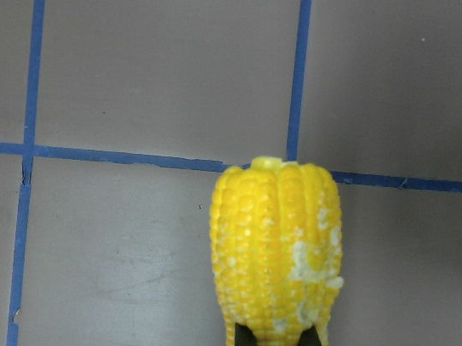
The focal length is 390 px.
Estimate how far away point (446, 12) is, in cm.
37.0
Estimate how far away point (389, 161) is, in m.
0.38
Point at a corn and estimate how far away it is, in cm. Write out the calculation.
Location: (276, 212)
Opposite edges: (215, 284), (342, 279)
Span in pixels = sqrt((342 - 215)**2 + (284 - 279)**2) = 127 px
Actual span ~ 4.9 cm
Distance from the camera = focal length * actual span / span in pixels = 390 * 4.9 / 127 = 15.0 cm
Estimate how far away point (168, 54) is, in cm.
37.2
